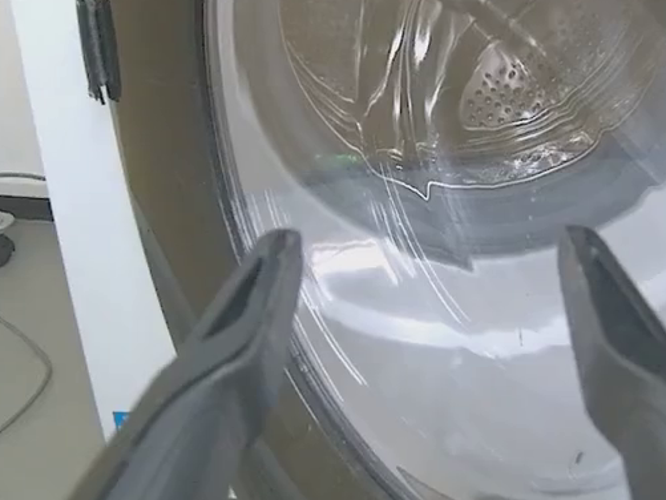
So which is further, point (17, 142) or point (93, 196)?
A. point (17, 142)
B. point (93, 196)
A
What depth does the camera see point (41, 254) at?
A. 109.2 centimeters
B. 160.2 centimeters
A
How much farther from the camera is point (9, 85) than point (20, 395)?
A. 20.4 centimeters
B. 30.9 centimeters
A
